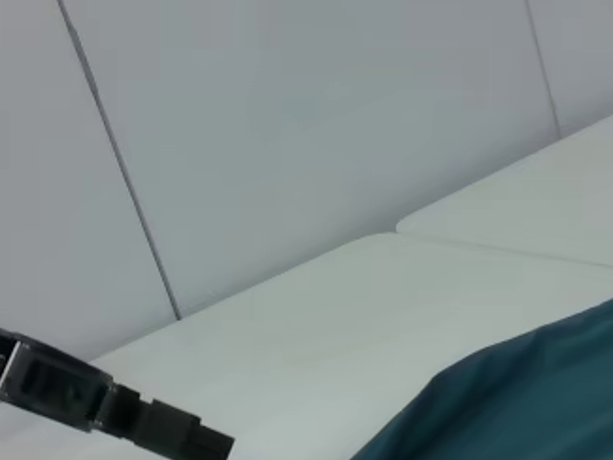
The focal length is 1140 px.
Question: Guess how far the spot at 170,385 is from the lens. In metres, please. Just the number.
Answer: 0.735

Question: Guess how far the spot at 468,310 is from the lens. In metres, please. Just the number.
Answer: 0.690

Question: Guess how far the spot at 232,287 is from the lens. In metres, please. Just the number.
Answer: 0.897

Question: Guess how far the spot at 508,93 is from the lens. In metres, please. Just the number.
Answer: 0.998

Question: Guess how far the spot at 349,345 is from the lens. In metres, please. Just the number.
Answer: 0.700

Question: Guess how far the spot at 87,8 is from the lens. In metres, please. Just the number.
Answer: 0.823

